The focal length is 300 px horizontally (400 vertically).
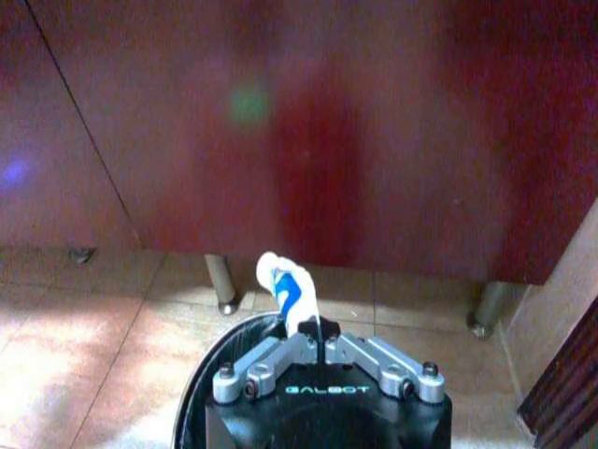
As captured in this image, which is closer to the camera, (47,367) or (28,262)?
(47,367)

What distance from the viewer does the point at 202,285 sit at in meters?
0.839

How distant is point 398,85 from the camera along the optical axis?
1.282 feet

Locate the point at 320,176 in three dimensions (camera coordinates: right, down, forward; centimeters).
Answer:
(2.9, -6.6, 48.4)

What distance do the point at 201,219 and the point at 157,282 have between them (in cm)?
37.0

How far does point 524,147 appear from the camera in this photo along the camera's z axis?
1.340 ft

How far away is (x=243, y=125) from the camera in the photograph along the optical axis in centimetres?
45.4

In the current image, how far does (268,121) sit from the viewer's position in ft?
1.458

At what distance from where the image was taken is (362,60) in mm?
380

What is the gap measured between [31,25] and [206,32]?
25.2cm

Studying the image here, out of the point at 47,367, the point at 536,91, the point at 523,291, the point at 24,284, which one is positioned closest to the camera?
the point at 536,91

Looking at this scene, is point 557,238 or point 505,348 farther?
point 505,348

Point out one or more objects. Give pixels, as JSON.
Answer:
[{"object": "tube", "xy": [288, 291]}]

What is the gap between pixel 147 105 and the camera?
0.456 metres

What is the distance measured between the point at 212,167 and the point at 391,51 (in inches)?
11.97

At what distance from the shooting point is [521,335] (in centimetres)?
61.3

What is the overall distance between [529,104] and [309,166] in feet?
0.964

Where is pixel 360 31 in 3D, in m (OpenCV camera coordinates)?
(0.069, -0.180, 0.362)
